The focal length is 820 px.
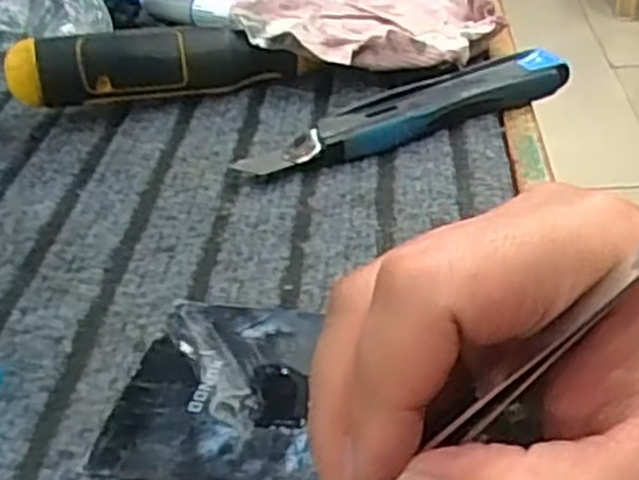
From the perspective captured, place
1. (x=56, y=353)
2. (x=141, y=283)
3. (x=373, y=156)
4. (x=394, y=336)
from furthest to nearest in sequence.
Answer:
1. (x=373, y=156)
2. (x=141, y=283)
3. (x=56, y=353)
4. (x=394, y=336)

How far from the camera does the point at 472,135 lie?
40.4 cm

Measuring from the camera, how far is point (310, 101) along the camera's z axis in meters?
0.45

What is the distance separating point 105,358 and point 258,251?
0.07m

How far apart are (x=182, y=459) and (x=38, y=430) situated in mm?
52

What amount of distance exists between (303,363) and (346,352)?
0.09m

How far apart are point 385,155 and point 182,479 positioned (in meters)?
0.19

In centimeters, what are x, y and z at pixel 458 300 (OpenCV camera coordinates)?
(2.8, 1.2, 16.0)

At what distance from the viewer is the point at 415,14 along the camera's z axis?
1.595ft

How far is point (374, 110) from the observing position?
0.40 meters

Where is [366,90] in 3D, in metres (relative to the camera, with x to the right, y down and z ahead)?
(0.026, -0.083, 0.450)

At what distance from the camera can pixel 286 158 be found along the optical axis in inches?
15.01

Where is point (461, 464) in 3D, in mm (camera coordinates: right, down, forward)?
(30, 46, 169)

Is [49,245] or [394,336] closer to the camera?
[394,336]

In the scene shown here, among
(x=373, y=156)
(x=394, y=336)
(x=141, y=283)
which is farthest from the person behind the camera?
(x=373, y=156)

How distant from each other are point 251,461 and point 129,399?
0.05 m

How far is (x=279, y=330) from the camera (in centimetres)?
29.8

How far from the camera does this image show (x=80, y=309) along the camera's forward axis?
0.32m

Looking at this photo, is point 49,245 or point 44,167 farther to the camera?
point 44,167

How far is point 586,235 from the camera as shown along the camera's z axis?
170 millimetres

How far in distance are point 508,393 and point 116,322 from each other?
0.18 meters

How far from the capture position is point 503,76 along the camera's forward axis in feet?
1.40

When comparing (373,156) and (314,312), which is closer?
(314,312)
